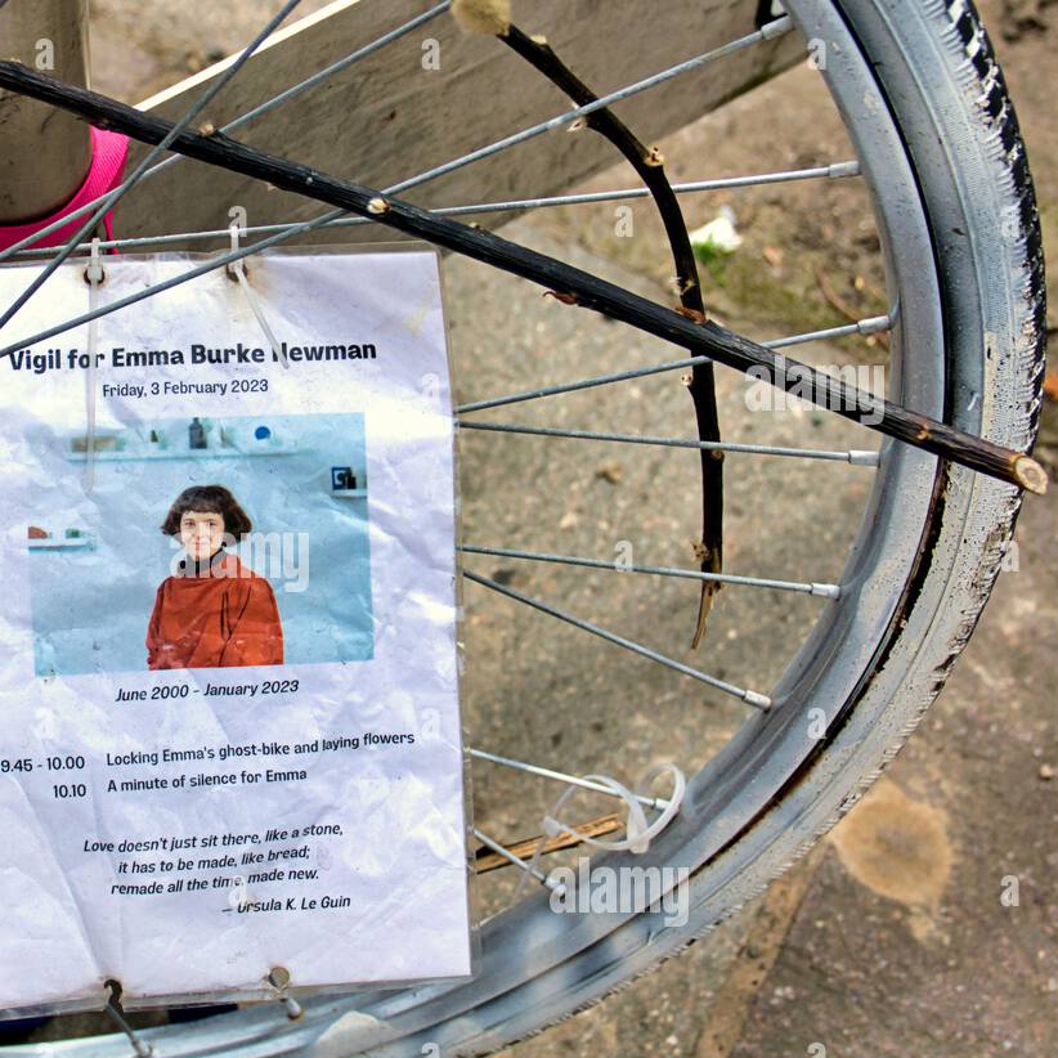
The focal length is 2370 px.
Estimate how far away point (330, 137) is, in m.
1.103
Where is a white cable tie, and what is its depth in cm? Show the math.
Position in the image: (255, 299)
Edge pixels: (228, 228), (282, 367)
Size in pixels = sqrt((282 - 228)^2 + (367 - 228)^2) = 149 px
Physical size ≈ 5.7 cm
Depth = focal length * physical size / size in pixels = 2370 * 5.7 / 149 = 90.7 cm
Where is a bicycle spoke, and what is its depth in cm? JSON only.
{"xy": [358, 222], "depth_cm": 92.3}
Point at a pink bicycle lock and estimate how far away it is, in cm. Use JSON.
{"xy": [7, 233], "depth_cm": 100.6}
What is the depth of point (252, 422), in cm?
90.4
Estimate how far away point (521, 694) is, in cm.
134.1
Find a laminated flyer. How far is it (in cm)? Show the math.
Position in the image: (191, 635)
Edge pixels: (191, 260), (191, 996)
Size in pixels = 996 - 260 = 736 px
Physical size ≈ 28.5 cm
Depth = focal length * physical size / size in pixels = 2370 * 28.5 / 736 = 91.8 cm
